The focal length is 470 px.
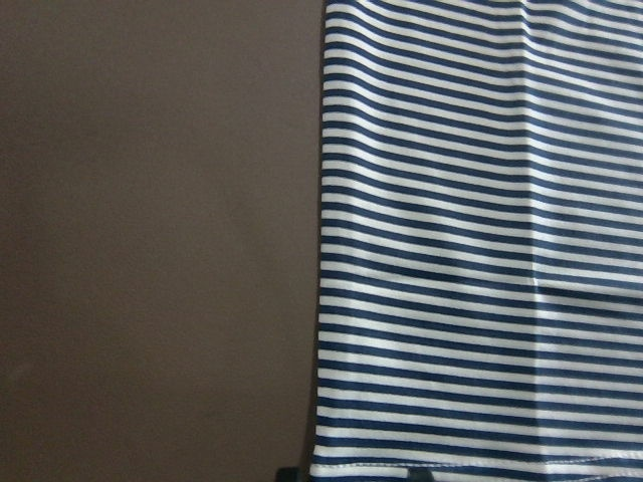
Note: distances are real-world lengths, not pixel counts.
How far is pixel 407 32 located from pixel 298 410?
6.32 inches

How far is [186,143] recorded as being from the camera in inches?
6.86

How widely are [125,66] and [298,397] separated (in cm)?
13.8

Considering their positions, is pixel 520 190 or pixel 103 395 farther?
pixel 520 190

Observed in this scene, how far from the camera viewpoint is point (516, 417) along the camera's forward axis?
178 mm

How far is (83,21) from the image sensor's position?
17.5 centimetres

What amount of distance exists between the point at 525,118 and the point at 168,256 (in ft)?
0.520

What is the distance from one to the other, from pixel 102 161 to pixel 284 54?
0.080 metres

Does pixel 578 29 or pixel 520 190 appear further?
pixel 578 29

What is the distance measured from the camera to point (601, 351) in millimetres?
189

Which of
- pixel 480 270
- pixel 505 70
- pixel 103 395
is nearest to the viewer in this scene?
pixel 103 395

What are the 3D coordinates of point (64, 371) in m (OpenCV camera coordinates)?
(-0.087, 0.043, 0.157)

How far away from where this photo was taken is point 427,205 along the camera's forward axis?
0.615 ft

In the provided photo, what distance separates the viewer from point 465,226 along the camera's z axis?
18.8 centimetres

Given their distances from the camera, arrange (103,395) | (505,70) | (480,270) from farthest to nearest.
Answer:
(505,70), (480,270), (103,395)

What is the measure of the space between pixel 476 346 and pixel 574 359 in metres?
0.042

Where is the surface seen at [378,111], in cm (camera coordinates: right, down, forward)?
(2.3, -5.4, 19.1)

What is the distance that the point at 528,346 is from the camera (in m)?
0.183

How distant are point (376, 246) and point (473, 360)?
5.7 centimetres

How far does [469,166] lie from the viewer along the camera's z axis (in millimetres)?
194

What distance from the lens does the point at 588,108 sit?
0.687 feet

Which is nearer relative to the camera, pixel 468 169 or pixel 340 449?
pixel 340 449

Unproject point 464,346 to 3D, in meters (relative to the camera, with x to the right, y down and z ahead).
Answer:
(0.055, 0.040, 0.179)
